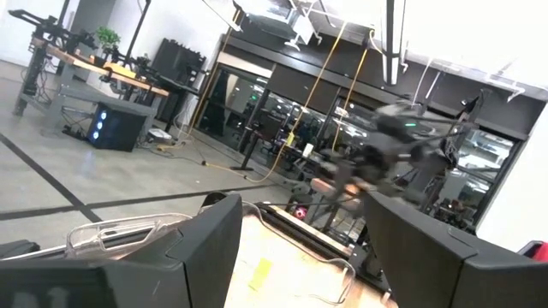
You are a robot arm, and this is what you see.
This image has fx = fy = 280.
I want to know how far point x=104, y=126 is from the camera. Estimated at 2.80 metres.
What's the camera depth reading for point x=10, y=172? It's 1.80 metres away.
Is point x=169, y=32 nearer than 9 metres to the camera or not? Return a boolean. true
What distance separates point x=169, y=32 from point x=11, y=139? That's roughly 2.74 metres.
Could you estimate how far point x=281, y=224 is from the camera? That's 0.79 metres.
